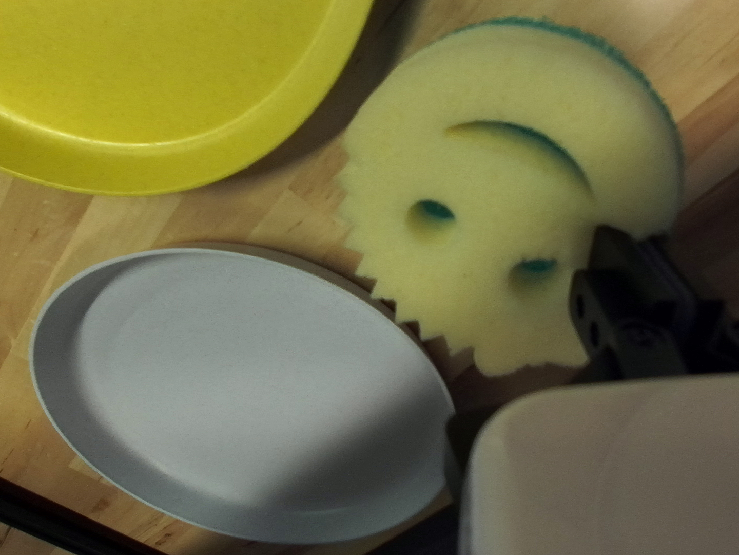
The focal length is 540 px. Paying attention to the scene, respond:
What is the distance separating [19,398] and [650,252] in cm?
40.5

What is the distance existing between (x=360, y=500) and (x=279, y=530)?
0.219ft

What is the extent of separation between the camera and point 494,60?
0.127 m

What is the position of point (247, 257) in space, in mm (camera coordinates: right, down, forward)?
(-59, -10, 268)

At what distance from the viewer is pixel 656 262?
0.412 feet

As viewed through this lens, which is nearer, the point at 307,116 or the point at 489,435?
the point at 489,435

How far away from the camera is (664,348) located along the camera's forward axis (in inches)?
4.04

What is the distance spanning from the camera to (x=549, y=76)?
0.125 meters

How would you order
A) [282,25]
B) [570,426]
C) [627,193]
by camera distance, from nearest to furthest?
[570,426]
[627,193]
[282,25]

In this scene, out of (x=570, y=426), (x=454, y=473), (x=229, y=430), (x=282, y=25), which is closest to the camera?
(x=570, y=426)

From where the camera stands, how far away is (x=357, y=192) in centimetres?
15.8

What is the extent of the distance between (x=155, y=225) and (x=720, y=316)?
0.254 metres

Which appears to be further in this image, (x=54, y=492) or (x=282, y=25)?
(x=54, y=492)

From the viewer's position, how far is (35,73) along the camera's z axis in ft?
0.793

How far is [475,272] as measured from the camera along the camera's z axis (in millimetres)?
161

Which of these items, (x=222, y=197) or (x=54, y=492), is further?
(x=54, y=492)

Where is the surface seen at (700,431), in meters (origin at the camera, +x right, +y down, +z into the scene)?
(0.043, 0.020, 0.068)

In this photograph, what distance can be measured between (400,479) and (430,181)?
0.854 feet

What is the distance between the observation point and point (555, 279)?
15.8 cm

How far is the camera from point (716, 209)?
23.5 centimetres

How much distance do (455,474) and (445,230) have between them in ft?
0.277

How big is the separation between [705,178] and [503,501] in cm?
22.0

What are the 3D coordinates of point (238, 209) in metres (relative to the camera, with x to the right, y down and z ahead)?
(-0.064, -0.033, 0.271)
